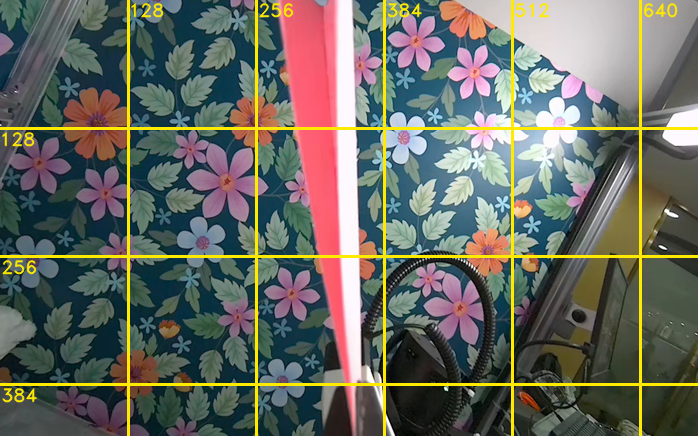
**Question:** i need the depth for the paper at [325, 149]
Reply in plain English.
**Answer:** The paper at [325, 149] is at a depth of 0.087 m.

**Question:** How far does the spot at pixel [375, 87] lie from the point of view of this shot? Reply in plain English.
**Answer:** The distance from the camera to the spot at pixel [375, 87] comes out to 0.656 m.

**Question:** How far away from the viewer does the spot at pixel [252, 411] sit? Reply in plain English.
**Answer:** The camera sees the spot at pixel [252, 411] at a depth of 0.744 m.

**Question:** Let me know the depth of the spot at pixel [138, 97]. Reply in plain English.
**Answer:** The spot at pixel [138, 97] has a depth from the camera of 0.648 m.

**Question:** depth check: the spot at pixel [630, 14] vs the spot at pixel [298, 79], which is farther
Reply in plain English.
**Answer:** Looking at the spot at pixel [630, 14] and the spot at pixel [298, 79], the one further back is the spot at pixel [630, 14].

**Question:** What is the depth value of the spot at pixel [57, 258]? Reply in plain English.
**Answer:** The z-distance from the camera to the spot at pixel [57, 258] is 0.687 m.

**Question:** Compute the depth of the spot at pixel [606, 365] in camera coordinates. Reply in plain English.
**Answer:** The estimated depth of the spot at pixel [606, 365] from the camera is 0.623 m.

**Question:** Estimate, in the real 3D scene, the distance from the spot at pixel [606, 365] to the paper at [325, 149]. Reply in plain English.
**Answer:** The spot at pixel [606, 365] and the paper at [325, 149] are 0.741 m apart.

